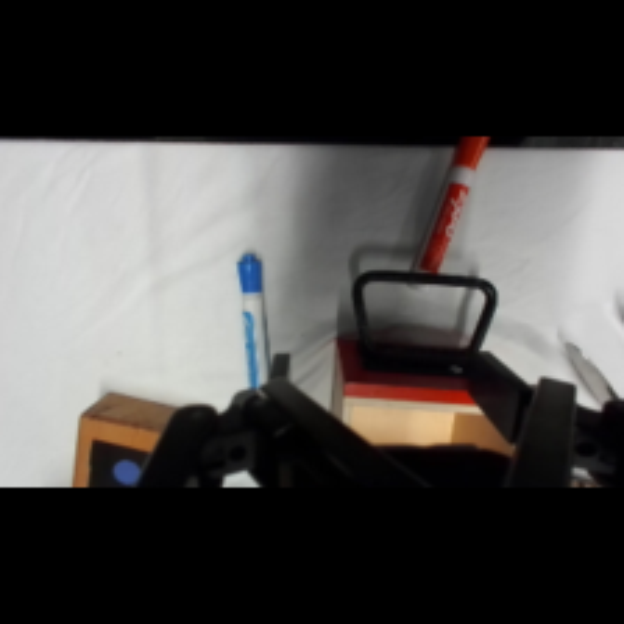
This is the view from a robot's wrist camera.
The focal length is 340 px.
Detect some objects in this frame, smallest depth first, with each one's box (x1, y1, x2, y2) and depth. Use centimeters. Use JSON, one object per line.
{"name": "red marker", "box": [412, 136, 490, 273], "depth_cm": 25.1}
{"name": "wooden block", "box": [75, 393, 176, 488], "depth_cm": 26.9}
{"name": "blue marker", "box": [240, 254, 270, 387], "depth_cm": 27.3}
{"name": "silver metal tool", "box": [566, 343, 618, 404], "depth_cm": 28.6}

